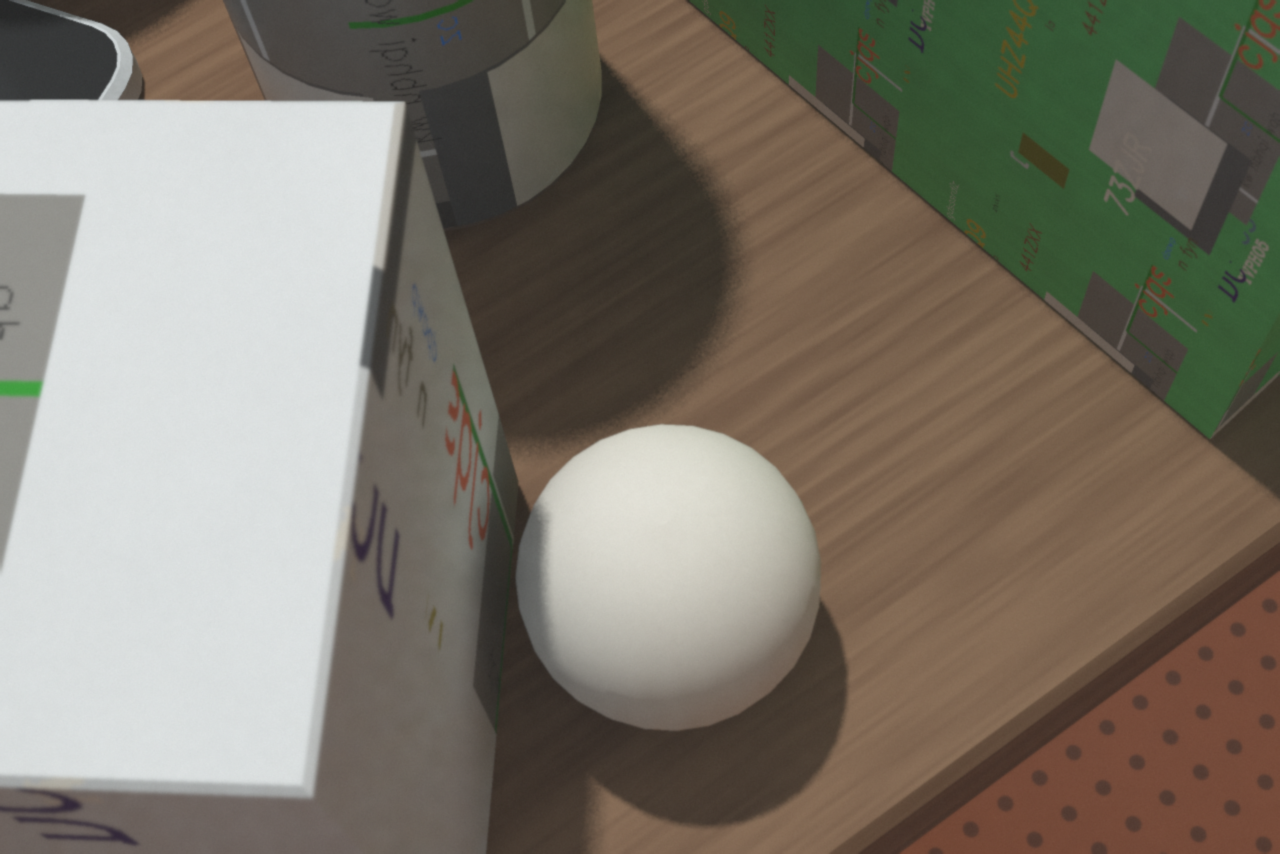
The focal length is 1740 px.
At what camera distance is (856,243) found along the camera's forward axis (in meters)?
0.271

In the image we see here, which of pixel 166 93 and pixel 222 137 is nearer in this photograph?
pixel 222 137

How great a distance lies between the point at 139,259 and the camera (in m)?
0.166

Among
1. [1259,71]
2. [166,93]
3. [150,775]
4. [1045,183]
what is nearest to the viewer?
[150,775]

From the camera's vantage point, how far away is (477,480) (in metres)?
0.220

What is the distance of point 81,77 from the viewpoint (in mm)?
284

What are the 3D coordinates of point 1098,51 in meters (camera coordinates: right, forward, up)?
(0.056, 0.213, 0.046)

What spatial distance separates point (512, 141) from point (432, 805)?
10.6 cm

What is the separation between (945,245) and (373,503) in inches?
5.29

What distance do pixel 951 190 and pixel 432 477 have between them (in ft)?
0.361

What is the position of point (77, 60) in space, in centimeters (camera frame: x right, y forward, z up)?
(-9.2, 28.6, 6.0)

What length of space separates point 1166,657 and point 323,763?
91.6cm

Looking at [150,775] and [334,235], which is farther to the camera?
[334,235]

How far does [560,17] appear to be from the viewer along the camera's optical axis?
24.7 cm

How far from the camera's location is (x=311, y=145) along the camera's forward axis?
170 millimetres

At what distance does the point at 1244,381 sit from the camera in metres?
0.238

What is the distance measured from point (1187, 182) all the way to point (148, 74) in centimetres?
17.3

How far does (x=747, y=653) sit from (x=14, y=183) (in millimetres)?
100

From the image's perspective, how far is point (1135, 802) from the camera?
0.960 meters

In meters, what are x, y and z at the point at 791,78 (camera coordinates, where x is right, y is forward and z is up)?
(0.025, 0.282, 0.057)

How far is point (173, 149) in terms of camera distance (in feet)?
0.561

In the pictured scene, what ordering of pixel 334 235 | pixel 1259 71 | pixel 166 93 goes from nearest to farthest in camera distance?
pixel 334 235, pixel 1259 71, pixel 166 93
